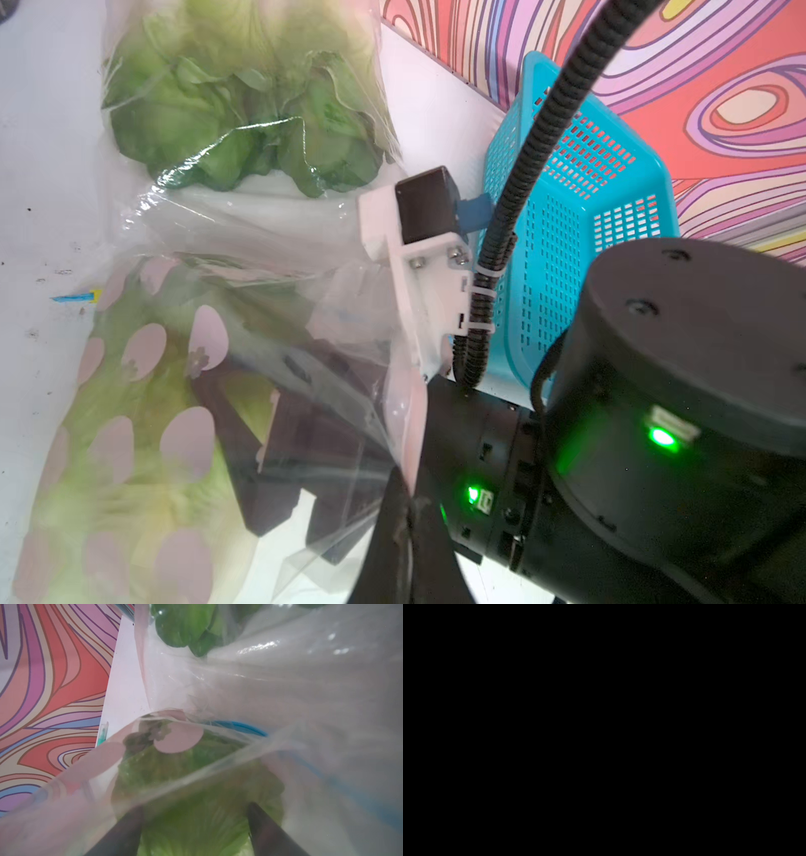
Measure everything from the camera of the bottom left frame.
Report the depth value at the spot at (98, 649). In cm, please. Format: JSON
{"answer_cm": 38.6}
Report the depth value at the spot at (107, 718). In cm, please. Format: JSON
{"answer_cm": 36.4}
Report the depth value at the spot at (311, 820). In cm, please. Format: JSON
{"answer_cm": 10.6}
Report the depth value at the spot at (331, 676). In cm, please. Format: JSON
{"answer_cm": 9.9}
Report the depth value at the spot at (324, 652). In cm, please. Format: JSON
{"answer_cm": 10.2}
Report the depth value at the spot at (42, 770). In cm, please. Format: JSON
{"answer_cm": 39.9}
